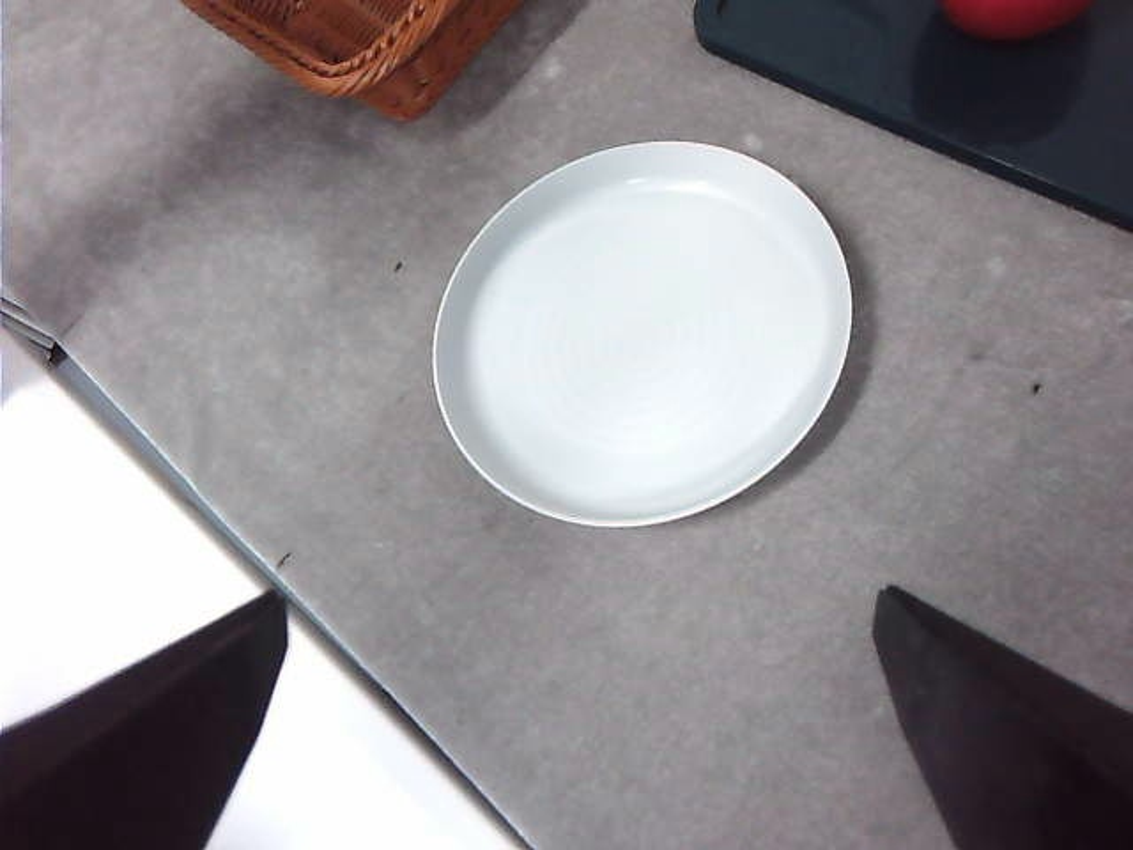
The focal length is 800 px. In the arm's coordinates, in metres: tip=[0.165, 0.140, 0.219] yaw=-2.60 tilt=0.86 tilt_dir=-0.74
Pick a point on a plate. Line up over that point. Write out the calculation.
Plate: at (641, 330)
Going straight down, the gripper lands at: (750, 727)
Gap right in the image ≈ -0.032 m
Gap up in the image ≈ 0.168 m
Image right, in the arm's axes = (cos(yaw), sin(yaw)) = (cos(-2.60), sin(-2.60)) = (-0.857, -0.516)
Image up, in the arm's axes = (-sin(yaw), cos(yaw)) = (0.516, -0.857)
Move = gap right * image right + gap up * image up = -0.032 * (-0.857, -0.516) + 0.168 * (0.516, -0.857) = (0.114, -0.127) m
Target = tip + move = (0.165, 0.140) + (0.114, -0.127) = (0.279, 0.013) m
Distance to move = sqrt(0.114^2 + (-0.127)^2) = 0.171 m
Lined up before the move (within 0.02 m)? 0.171 >= 0.02, so no
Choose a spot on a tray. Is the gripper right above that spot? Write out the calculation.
Tray: at (921, 80)
Going straight down, the gripper lands at: (750, 727)
Gap right in the image ≈ 0.103 m
Gap up in the image ≈ 0.273 m
Image right, in the arm's axes = (cos(yaw), sin(yaw)) = (cos(-2.60), sin(-2.60)) = (-0.857, -0.516)
Image up, in the arm's axes = (-sin(yaw), cos(yaw)) = (0.516, -0.857)
Move = gap right * image right + gap up * image up = 0.103 * (-0.857, -0.516) + 0.273 * (0.516, -0.857) = (0.053, -0.287) m
Target = tip + move = (0.165, 0.140) + (0.053, -0.287) = (0.218, -0.147) m
Distance to move = sqrt(0.053^2 + (-0.287)^2) = 0.292 m
Lined up (within 0.02 m)? 0.292 >= 0.02, so no
